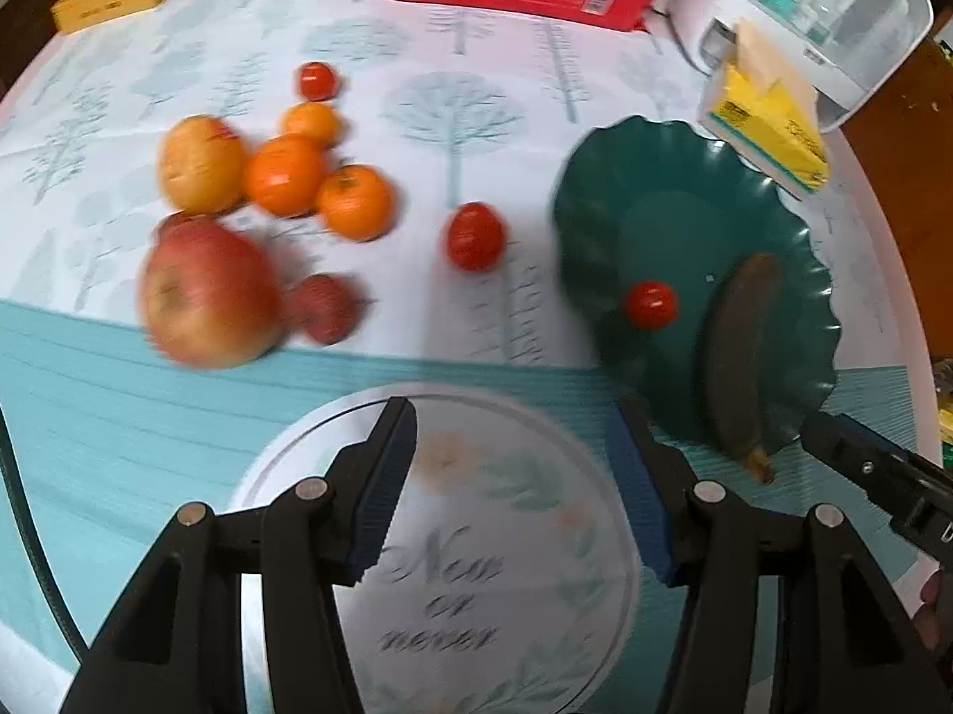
> Can the hand, opened 0.01 m, get around the small red tomato near 474,232?
A. No B. Yes
A
> What is the distance between the camera and the small red tomato near 474,232?
A. 0.329 m B. 0.206 m
B
> The large red apple near 208,298 or the green plate: which one is farther away from the camera?
A. the green plate B. the large red apple
A
